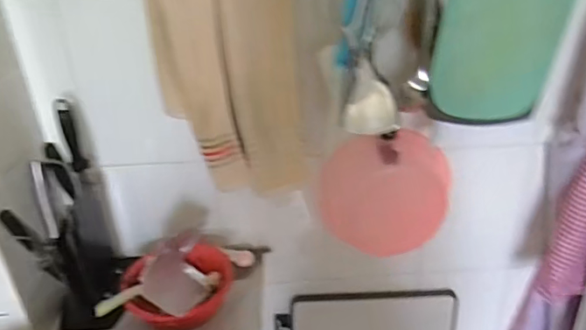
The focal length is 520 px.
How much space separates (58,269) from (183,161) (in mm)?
282

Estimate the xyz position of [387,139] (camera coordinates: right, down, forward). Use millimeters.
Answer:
(165, -44, 909)

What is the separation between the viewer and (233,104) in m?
0.74

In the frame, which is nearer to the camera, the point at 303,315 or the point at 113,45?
the point at 113,45

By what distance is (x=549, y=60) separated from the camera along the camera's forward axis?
768mm

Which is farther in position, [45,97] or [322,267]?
[322,267]

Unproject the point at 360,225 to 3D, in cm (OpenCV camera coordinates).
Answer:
(13.0, 11.5, 99.1)

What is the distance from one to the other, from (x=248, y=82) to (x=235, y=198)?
14.35 inches

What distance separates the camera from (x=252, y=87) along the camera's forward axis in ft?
2.37

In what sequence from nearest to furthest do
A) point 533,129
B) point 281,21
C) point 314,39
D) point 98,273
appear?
point 281,21 < point 314,39 < point 533,129 < point 98,273

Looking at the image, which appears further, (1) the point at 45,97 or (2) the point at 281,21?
(1) the point at 45,97

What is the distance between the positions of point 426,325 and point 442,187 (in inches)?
15.47

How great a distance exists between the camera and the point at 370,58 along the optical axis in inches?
29.20

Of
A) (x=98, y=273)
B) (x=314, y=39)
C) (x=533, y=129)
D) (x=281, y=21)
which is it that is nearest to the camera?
(x=281, y=21)

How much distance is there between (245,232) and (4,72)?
492 millimetres

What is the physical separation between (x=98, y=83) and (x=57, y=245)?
275mm

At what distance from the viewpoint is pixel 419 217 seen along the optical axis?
3.169 ft

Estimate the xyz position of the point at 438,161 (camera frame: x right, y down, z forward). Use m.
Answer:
(0.261, -0.006, 0.920)

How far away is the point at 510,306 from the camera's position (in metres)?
1.16

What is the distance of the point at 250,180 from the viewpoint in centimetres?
79.3

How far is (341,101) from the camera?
0.76m

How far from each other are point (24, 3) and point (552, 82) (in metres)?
0.86

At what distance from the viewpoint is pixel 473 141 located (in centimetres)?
99.1
